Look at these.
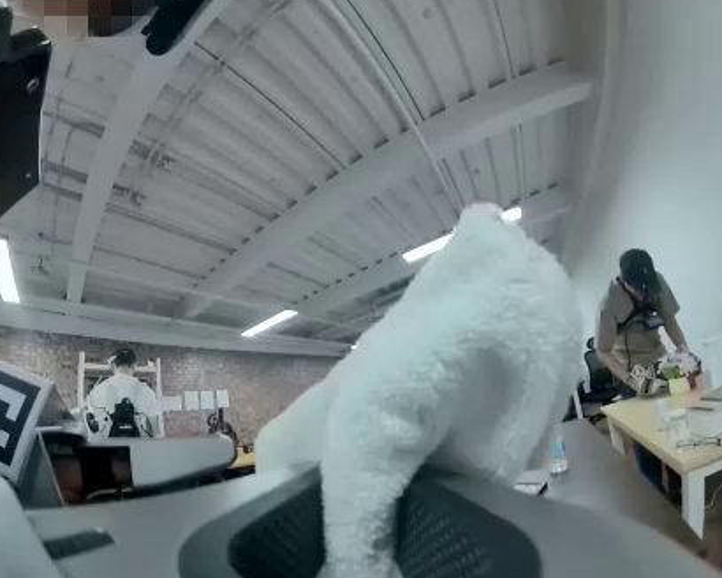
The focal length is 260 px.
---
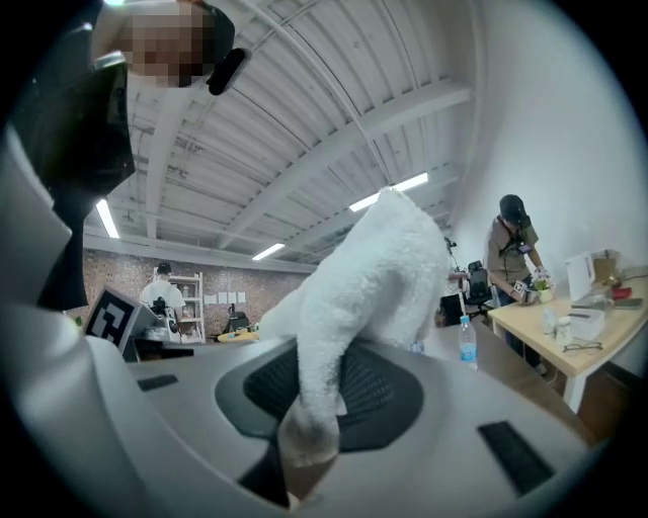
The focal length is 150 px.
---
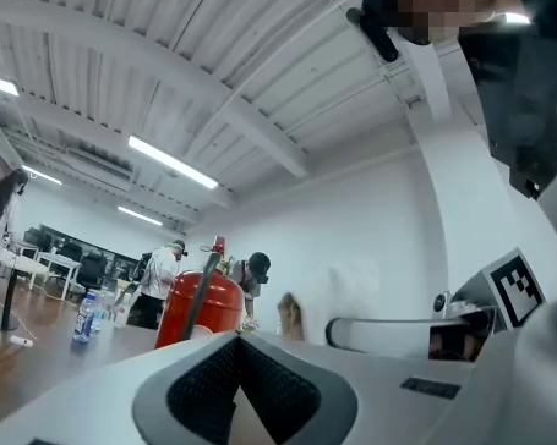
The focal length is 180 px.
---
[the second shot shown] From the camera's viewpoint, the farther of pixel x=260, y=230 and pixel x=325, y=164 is pixel x=260, y=230.
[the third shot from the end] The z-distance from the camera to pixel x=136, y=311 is 3.5 metres.
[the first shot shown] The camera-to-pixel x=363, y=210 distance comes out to 2.9 metres.
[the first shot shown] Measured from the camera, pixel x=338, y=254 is 3.6 metres away.
